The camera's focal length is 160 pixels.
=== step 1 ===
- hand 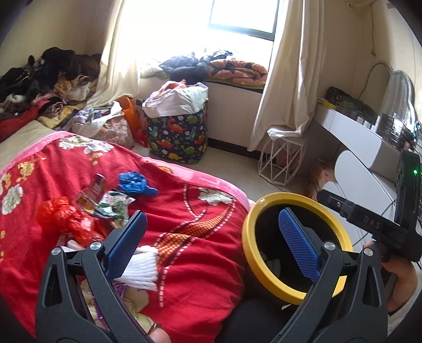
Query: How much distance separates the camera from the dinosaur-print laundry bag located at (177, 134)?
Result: roughly 1.2 m
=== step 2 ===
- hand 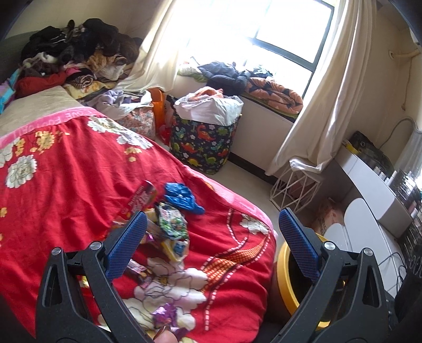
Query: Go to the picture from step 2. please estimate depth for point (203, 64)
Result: roughly 1.5 m
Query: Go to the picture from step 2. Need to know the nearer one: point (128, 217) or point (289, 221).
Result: point (289, 221)
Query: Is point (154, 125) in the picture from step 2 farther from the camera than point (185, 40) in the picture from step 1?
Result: no
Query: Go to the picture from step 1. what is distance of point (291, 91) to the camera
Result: roughly 1.0 m
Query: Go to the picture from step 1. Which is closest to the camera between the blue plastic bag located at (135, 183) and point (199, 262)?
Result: point (199, 262)
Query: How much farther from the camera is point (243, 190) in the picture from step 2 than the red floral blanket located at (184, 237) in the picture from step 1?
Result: 1.1 m
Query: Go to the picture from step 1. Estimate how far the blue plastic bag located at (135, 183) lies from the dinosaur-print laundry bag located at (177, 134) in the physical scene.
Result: roughly 0.9 m
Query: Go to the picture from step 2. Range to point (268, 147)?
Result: roughly 1.4 m
